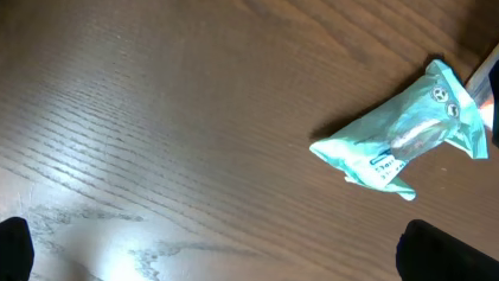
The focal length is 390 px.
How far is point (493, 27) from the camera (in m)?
0.316
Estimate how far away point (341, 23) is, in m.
0.299
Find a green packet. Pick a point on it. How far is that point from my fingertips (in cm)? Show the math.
Where the fingertips would meet: at (208, 241), depth ≈ 9.5 cm
Green packet: at (429, 116), depth ≈ 28.2 cm
Ahead = object depth - fingertip depth = 28.2 - 9.5 = 18.7 cm
Right of the fingertips ≈ 16.0 cm
Down from the fingertips ≈ -2.5 cm
Straight-line distance = √(ahead² + right² + down²) = √(18.7² + 16.0² + (-2.5)²) = 24.7 cm
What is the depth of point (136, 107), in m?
0.292
